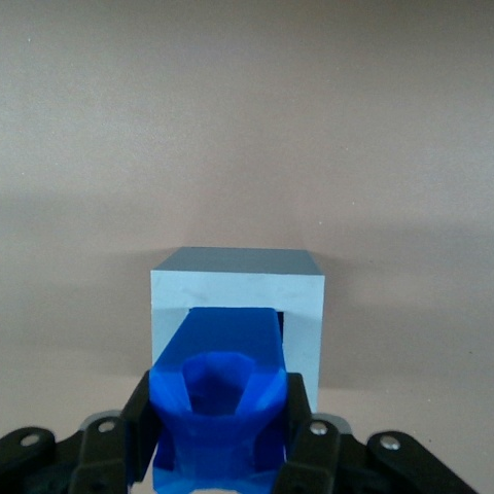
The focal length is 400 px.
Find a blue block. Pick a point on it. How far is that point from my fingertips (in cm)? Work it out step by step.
Where the fingertips would meet: at (228, 383), depth ≈ 15.5 cm
Blue block: at (218, 380), depth ≈ 14.3 cm
Ahead = object depth - fingertip depth = 14.3 - 15.5 = -1.2 cm
Right of the fingertips ≈ -0.3 cm
Down from the fingertips ≈ -0.5 cm
Straight-line distance = √(ahead² + right² + down²) = √((-1.2)² + (-0.3)² + (-0.5)²) = 1.3 cm
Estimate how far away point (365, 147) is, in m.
0.269
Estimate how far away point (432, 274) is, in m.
0.283
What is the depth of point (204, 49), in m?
0.260
